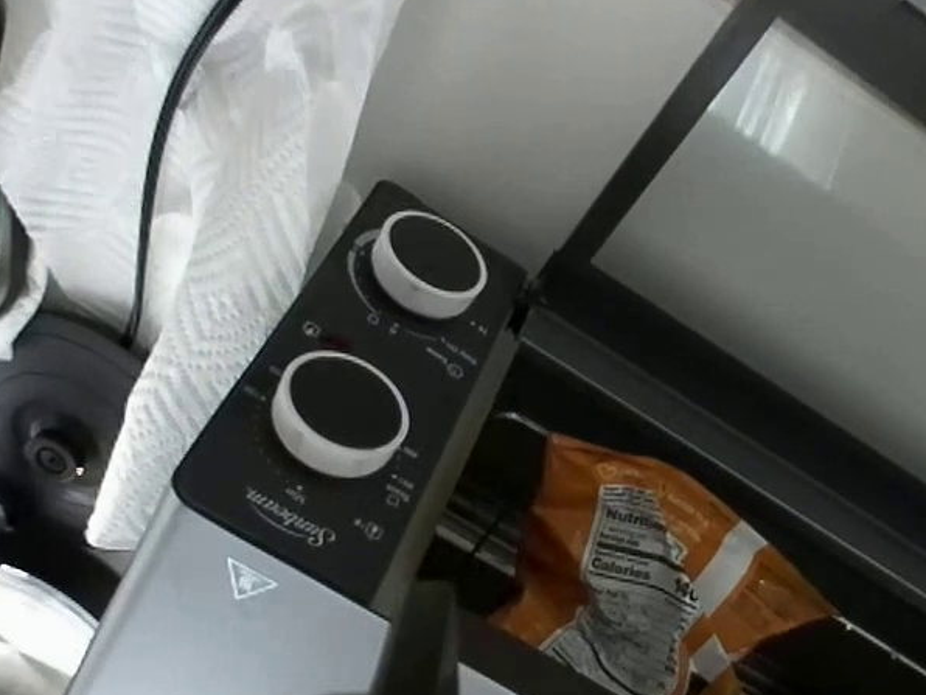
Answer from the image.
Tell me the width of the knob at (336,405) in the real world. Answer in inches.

1.6

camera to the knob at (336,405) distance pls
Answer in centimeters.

35.5

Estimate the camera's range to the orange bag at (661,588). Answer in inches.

16.5

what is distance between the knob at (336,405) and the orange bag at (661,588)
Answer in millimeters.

139

